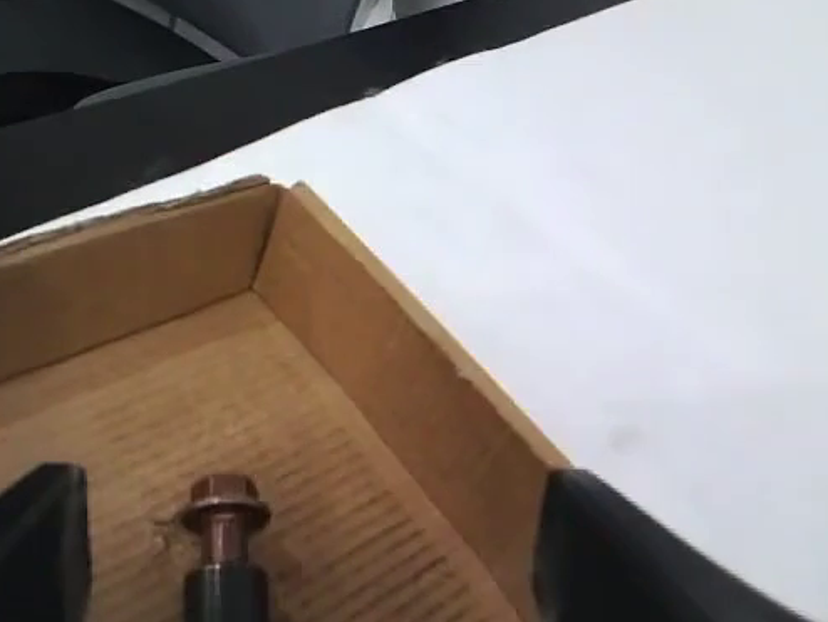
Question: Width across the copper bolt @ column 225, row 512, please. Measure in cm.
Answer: roughly 1.7 cm

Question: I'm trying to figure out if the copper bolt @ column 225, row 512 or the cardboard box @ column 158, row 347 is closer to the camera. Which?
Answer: The copper bolt is in front.

